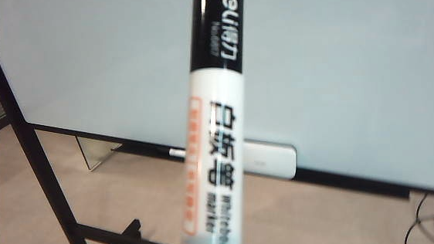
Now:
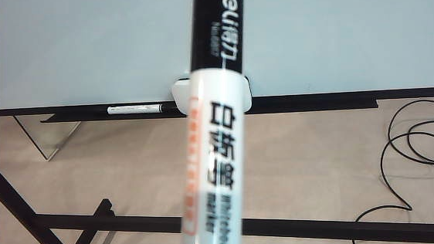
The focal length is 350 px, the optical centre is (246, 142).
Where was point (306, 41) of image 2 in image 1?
[355, 129]
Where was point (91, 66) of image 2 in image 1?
[167, 112]
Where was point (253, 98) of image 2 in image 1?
[299, 166]
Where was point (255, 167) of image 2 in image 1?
[280, 218]
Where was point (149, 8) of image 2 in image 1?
hidden
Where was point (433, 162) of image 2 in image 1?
out of view
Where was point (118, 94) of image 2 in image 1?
[183, 138]
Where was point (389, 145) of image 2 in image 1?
[416, 225]
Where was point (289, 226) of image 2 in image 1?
out of view
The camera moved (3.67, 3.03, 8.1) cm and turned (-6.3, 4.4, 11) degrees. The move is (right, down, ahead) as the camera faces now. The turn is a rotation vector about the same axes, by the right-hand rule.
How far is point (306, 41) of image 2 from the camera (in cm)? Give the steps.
In image 1: (355, 129)
Lens distortion: small
With the camera's turn undone = (355, 129) rotated by (6.3, -4.4, -11) degrees = (319, 73)
Shift in y = 73 - 41 = 32 px
Pixels from centre = 73 - 142 = -69 px
Depth = (focal length · move down - pixels from centre · move ahead) / shift = (350 · 3.03 - (-69) · 8.1) / 32 = (1060.5 - (-558.9)) / 32 = 1619.4 / 32 = 50.6 cm
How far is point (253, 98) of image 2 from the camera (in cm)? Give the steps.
In image 1: (299, 166)
Lens distortion: small
With the camera's turn undone = (299, 166) rotated by (6.3, -4.4, -11) degrees = (272, 120)
Shift in y = 120 - 98 = 22 px
Pixels from centre = 120 - 142 = -22 px
Depth = (focal length · move down - pixels from centre · move ahead) / shift = (350 · 3.03 - (-22) · 8.1) / 22 = (1060.5 - (-178.2)) / 22 = 1238.7 / 22 = 56.3 cm
